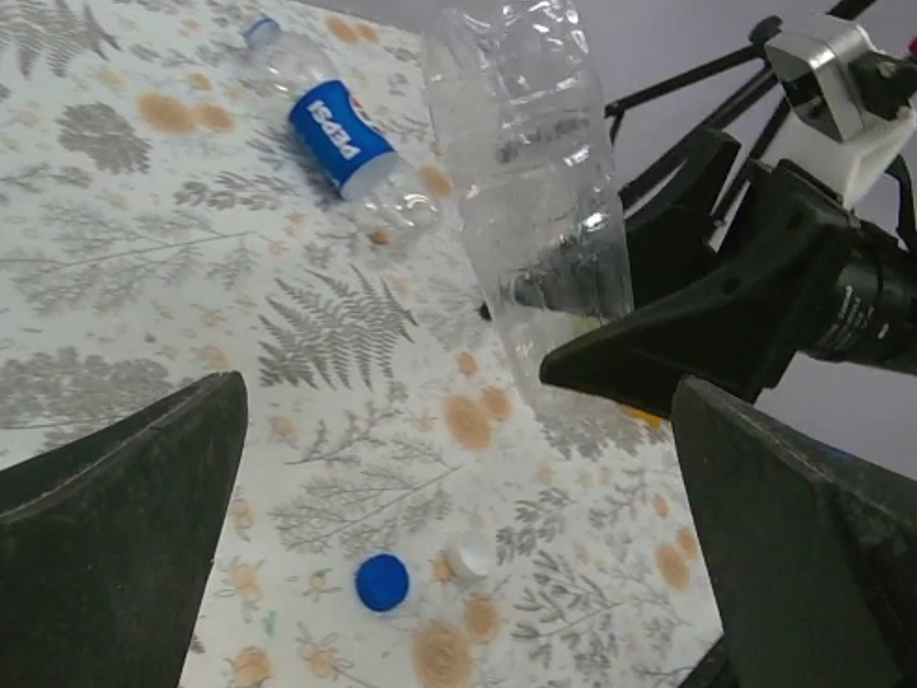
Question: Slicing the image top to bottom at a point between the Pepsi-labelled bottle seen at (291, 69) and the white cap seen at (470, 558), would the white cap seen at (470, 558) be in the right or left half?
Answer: right

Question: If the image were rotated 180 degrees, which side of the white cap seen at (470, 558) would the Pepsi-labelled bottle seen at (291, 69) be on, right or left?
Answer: right

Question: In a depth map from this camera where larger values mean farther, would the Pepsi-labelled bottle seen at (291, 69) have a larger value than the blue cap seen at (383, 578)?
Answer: yes

